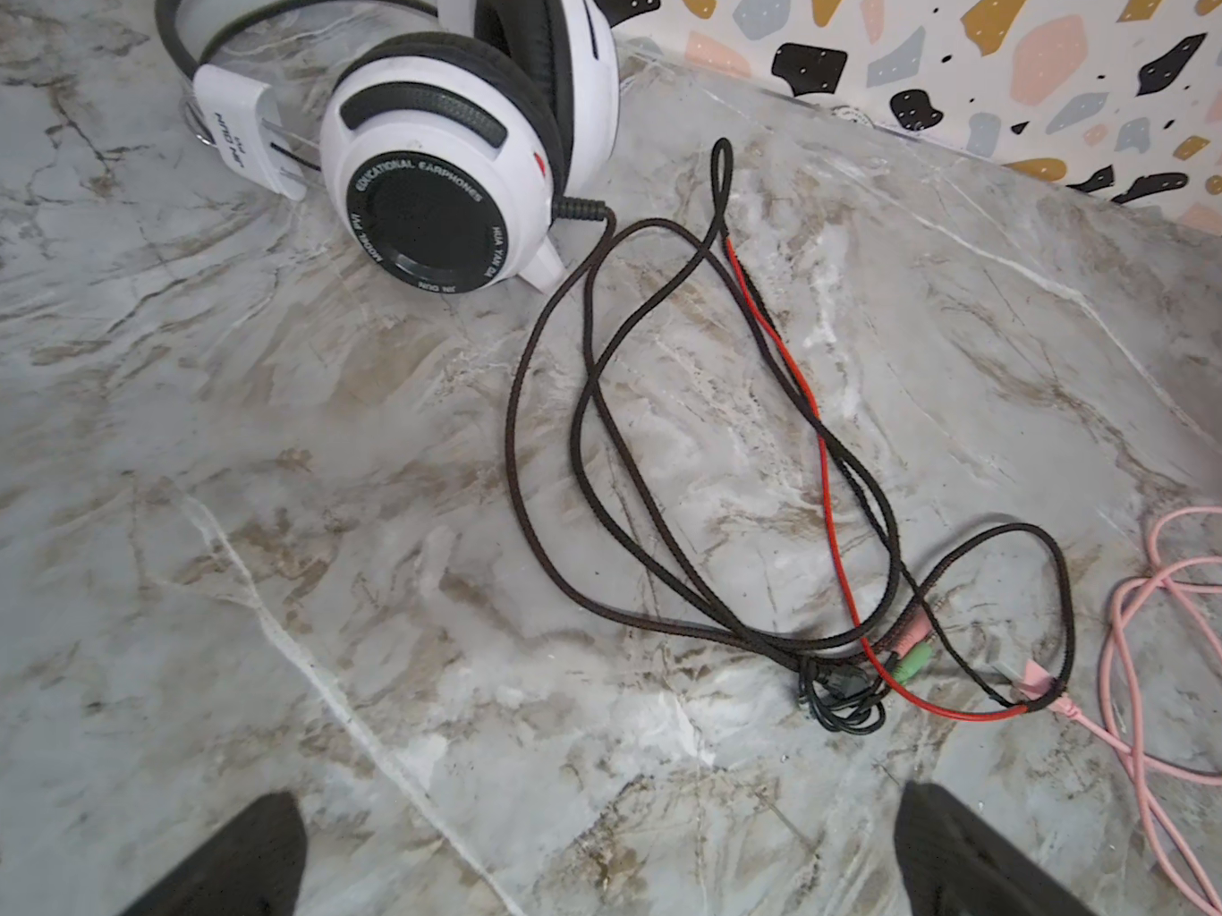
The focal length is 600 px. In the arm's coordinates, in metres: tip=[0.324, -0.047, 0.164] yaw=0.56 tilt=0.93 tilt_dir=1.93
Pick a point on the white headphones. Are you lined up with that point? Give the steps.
White headphones: at (472, 115)
Going straight down, the gripper lands at: (487, 807)
Gap right in the picture ~ -0.034 m
Gap up in the picture ~ 0.221 m
Picture right, in the arm's axes = (cos(yaw), sin(yaw)) = (cos(0.56), sin(0.56)) = (0.847, 0.531)
Picture up, in the arm's axes = (-sin(yaw), cos(yaw)) = (-0.531, 0.847)
Move = gap right * picture right + gap up * picture up = -0.034 * (0.847, 0.531) + 0.221 * (-0.531, 0.847) = (-0.146, 0.169) m
Target = tip + move = (0.324, -0.047) + (-0.146, 0.169) = (0.178, 0.122) m
Distance to move = sqrt((-0.146)**2 + 0.169**2) = 0.223 m
Lined up (within 0.02 m)? 0.223 >= 0.02, so no
